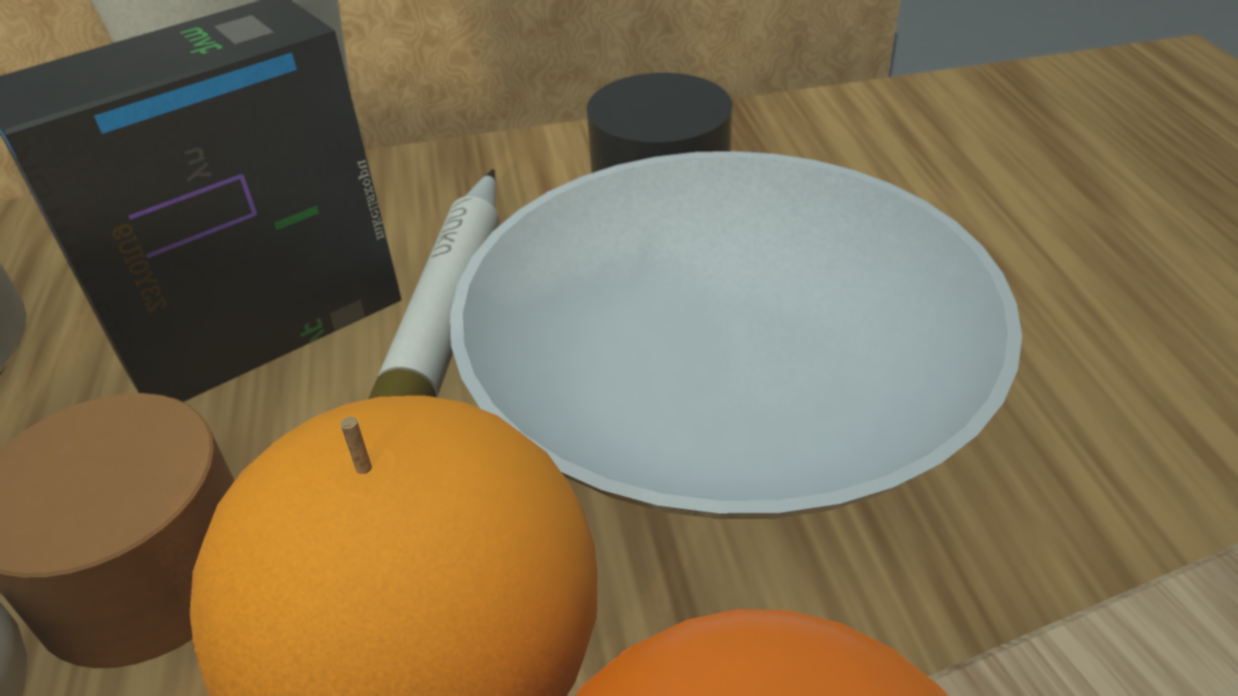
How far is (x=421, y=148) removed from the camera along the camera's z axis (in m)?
0.350

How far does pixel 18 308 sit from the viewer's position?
0.274 meters

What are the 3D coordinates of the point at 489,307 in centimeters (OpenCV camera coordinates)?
(-3.3, -1.0, 24.3)

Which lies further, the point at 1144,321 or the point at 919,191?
the point at 919,191

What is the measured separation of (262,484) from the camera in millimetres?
152

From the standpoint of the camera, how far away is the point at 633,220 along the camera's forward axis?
0.279 meters

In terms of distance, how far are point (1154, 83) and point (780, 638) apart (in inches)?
12.85

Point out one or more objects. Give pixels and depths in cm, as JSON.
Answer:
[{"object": "marker", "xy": [432, 299], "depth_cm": 25.8}, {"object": "bowl", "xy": [736, 333], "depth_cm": 26.0}]

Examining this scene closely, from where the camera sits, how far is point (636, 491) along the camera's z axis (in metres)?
0.187

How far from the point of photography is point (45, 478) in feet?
0.632

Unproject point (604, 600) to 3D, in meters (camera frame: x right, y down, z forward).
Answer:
(-0.003, 0.053, 0.204)

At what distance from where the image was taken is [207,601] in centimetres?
14.7

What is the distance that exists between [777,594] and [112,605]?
132 mm

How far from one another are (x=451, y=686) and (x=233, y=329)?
0.146 m

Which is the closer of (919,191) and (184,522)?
(184,522)

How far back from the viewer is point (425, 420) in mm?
159

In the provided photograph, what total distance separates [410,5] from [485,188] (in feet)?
1.149

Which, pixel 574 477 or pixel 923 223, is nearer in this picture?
pixel 574 477
